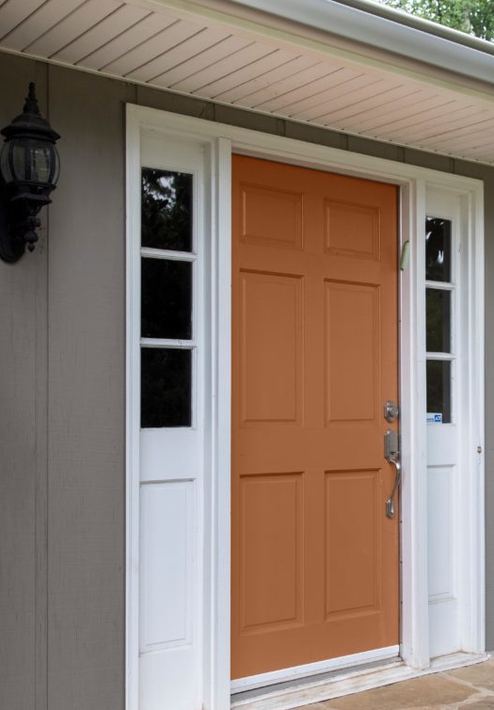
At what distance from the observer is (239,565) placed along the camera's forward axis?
3.03 metres

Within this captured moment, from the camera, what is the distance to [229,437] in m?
2.92

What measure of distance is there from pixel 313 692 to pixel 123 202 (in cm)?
184

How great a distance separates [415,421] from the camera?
3.42 m

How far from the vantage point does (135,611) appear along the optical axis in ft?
8.79

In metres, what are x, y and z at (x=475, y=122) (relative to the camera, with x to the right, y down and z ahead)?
(0.85, -0.86, 3.18)

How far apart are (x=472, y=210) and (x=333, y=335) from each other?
2.97 ft

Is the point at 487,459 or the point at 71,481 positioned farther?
the point at 487,459

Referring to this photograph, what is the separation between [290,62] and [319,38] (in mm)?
209

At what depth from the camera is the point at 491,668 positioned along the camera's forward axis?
3.41 metres

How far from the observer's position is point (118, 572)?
266 centimetres

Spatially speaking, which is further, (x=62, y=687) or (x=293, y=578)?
(x=293, y=578)

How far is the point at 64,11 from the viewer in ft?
7.59

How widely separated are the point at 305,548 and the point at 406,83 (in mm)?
1684

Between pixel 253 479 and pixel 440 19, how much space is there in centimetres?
1559

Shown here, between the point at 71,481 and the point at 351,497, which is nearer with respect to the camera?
the point at 71,481

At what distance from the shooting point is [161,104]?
2845 mm

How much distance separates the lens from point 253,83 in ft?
9.17

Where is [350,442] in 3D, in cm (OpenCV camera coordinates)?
(41, 34, 334)

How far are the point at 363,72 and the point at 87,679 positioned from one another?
203 centimetres

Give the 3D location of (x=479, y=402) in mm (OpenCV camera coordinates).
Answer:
(991, 202, 3609)
